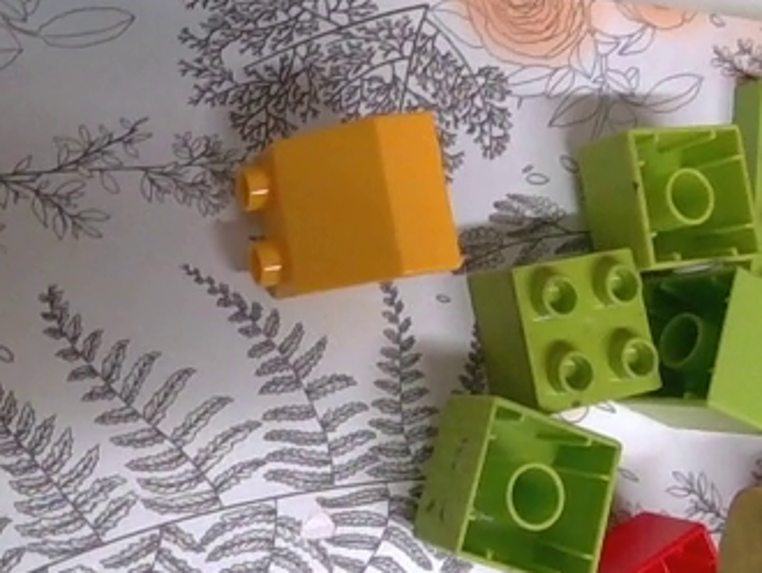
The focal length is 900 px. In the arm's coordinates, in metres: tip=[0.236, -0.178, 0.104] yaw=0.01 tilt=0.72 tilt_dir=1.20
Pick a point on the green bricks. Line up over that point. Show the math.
Green bricks: at (675, 195)
Where the gripper would land: (126, 470)
Gap right in the image ≈ 0.124 m
Gap up in the image ≈ 0.059 m
Image right, in the arm's axes = (cos(yaw), sin(yaw)) = (cos(0.01), sin(0.01)) = (1.000, 0.010)
Image up, in the arm's axes = (-sin(yaw), cos(yaw)) = (-0.010, 1.000)
Move = gap right · image right + gap up · image up = 0.124 · (1.000, 0.010) + 0.059 · (-0.010, 1.000) = (0.123, 0.060) m
Target = tip + move = (0.236, -0.178) + (0.123, 0.060) = (0.359, -0.118) m
Length of the move = √(0.123² + 0.060²) = 0.137 m
Lined up before the move (within 0.02 m)? 0.137 ≥ 0.02, so no
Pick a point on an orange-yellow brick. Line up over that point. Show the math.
Orange-yellow brick: at (354, 204)
Where the gripper would land: (126, 470)
Gap right in the image ≈ 0.039 m
Gap up in the image ≈ 0.051 m
Image right, in the arm's axes = (cos(yaw), sin(yaw)) = (cos(0.01), sin(0.01)) = (1.000, 0.010)
Image up, in the arm's axes = (-sin(yaw), cos(yaw)) = (-0.010, 1.000)
Move = gap right · image right + gap up · image up = 0.039 · (1.000, 0.010) + 0.051 · (-0.010, 1.000) = (0.038, 0.051) m
Target = tip + move = (0.236, -0.178) + (0.038, 0.051) = (0.274, -0.127) m
Length of the move = √(0.038² + 0.051²) = 0.064 m
Lined up before the move (within 0.02 m)? 0.064 ≥ 0.02, so no
